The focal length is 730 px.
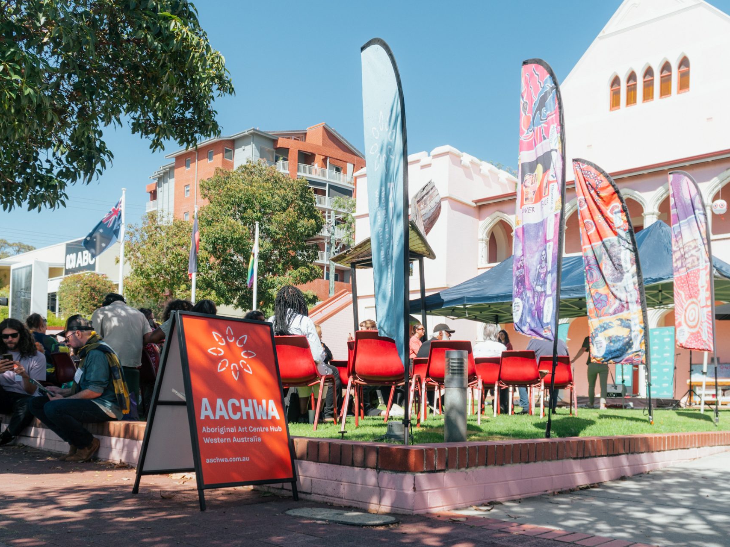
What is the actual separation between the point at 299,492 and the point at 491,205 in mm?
22871

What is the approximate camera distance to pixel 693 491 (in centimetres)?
564

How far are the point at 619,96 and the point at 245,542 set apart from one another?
28.1 meters

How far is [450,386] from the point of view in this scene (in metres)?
5.21

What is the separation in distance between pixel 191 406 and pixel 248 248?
3256cm

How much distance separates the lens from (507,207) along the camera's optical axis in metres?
26.7

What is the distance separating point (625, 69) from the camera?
28144mm

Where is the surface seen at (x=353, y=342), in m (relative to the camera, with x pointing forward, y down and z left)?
(6.70, 0.63, 0.11)

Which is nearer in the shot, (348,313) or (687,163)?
(687,163)

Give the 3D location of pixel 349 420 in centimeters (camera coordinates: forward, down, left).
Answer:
(802, 162, 17)

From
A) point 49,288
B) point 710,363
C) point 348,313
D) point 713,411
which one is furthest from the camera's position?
point 49,288

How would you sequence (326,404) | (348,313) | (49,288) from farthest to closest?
(49,288), (348,313), (326,404)

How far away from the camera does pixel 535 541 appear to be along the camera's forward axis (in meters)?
3.82

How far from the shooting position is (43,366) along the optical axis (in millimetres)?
7775

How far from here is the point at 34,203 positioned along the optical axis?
8.42 metres

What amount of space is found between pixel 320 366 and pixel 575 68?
26149mm

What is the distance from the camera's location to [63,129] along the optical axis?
26.4 feet

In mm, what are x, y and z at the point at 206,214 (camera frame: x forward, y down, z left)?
(37501, -3058, 8195)

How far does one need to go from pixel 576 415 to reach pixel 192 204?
5288 cm

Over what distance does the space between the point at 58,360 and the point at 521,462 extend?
5.55m

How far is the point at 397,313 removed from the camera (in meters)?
5.57

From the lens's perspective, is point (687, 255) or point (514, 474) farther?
point (687, 255)

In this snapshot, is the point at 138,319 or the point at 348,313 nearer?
the point at 138,319
